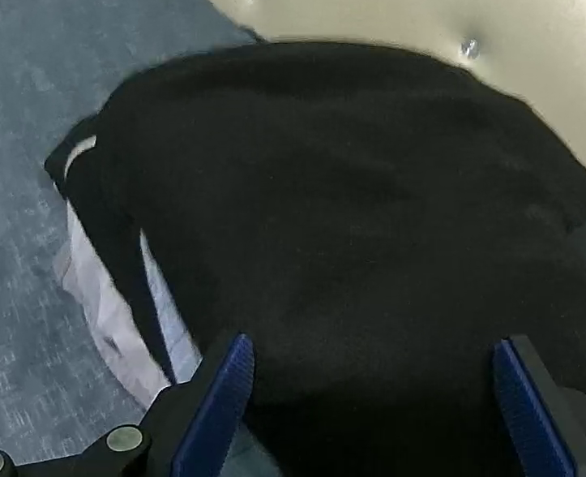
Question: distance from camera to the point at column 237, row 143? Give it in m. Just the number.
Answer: 0.186

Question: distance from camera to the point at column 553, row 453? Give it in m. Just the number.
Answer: 0.074

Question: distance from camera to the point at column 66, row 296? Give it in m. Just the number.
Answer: 0.324

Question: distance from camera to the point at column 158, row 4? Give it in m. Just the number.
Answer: 0.602

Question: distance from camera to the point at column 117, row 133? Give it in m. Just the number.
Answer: 0.194

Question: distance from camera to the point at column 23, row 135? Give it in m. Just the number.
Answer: 0.404

